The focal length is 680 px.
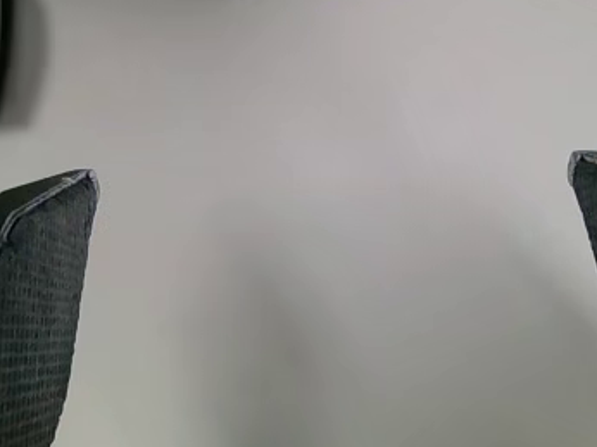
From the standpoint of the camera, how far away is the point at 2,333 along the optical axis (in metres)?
0.068

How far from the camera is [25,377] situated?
2.88 inches

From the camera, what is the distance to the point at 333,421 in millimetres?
168

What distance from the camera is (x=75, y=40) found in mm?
238

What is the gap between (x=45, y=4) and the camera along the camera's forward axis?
24.5 cm

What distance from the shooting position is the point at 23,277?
0.239 feet

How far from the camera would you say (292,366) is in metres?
0.174

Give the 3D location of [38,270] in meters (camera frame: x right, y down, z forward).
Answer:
(-0.030, 0.005, 0.078)

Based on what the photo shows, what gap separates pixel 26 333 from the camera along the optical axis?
74 millimetres

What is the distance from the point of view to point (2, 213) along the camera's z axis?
7.4 cm

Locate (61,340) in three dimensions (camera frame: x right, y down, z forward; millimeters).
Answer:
(-29, 14, 85)

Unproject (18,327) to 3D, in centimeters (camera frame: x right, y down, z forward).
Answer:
(-2.9, 1.1, 7.1)
